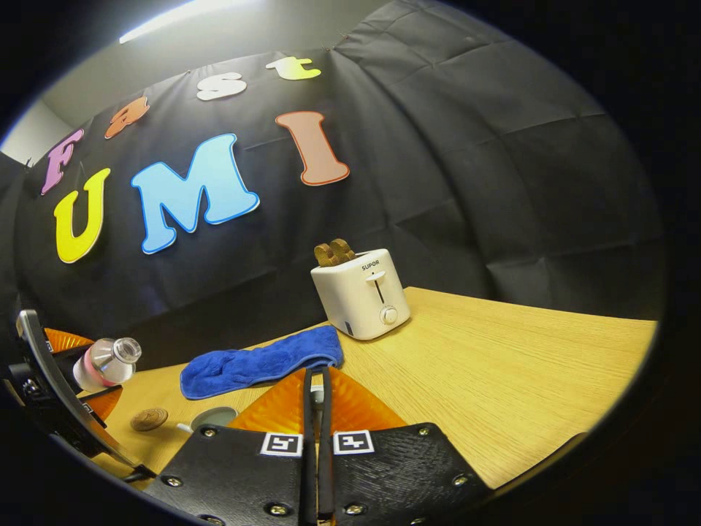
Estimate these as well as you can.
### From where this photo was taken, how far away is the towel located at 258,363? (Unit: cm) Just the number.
36.1

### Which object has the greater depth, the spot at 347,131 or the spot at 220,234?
spot at 347,131

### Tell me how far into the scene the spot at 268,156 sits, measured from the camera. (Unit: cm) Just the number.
62.1

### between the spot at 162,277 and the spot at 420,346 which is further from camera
spot at 162,277

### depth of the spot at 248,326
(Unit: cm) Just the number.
57.1

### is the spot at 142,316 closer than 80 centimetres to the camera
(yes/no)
yes

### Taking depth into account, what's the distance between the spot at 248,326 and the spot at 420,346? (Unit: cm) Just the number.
46.0

